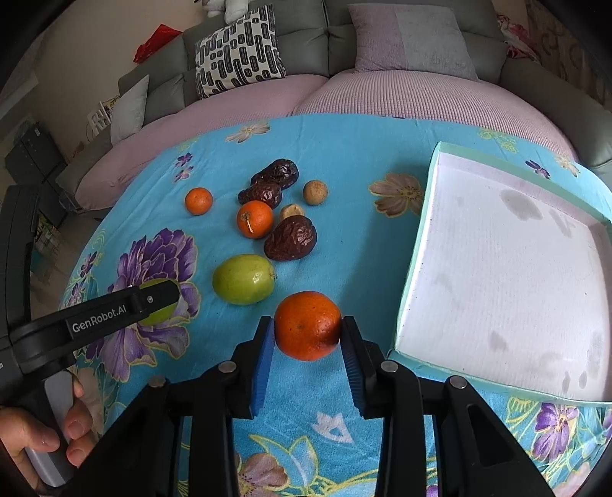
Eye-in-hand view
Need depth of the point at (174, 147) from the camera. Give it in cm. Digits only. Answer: 45.1
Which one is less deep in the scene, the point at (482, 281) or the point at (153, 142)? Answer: point at (482, 281)
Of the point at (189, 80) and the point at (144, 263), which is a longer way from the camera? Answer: point at (189, 80)
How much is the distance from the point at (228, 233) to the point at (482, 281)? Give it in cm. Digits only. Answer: 24.4
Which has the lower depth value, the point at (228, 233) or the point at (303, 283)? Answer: point at (303, 283)
